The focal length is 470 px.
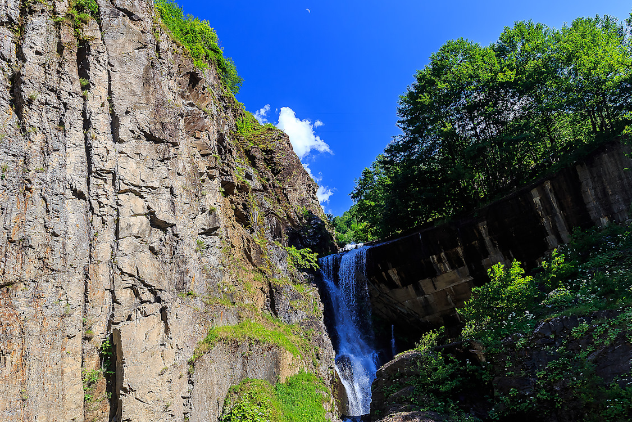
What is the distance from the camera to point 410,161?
96.6 ft

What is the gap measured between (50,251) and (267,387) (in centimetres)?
794

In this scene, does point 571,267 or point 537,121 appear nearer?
point 571,267

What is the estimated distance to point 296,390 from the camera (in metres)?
16.2

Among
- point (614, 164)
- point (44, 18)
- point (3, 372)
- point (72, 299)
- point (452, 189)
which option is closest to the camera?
point (3, 372)

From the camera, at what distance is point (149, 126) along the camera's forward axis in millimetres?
16600

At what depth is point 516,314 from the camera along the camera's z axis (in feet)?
57.9

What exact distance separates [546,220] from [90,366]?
70.5ft

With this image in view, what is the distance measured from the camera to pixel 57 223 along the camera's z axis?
1346 cm

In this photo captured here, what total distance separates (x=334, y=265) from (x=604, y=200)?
567 inches

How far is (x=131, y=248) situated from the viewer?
14686 millimetres

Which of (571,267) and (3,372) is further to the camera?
(571,267)

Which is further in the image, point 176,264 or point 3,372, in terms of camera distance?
point 176,264

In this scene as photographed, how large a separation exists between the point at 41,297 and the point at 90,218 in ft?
9.18

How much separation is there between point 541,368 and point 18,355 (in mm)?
15722

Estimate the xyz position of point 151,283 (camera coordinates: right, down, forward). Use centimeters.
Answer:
(-529, 238, 1468)

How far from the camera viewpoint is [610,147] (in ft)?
76.7

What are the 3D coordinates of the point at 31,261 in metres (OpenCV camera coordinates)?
(-7.81, 1.44, 12.55)

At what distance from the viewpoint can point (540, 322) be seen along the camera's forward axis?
16362 millimetres

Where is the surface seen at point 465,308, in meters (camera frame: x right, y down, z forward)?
(6.20, 4.11, 19.08)

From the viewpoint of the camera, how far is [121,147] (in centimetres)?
1564

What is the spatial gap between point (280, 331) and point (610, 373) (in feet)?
37.0

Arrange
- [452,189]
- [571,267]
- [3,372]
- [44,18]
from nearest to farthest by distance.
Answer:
[3,372]
[44,18]
[571,267]
[452,189]
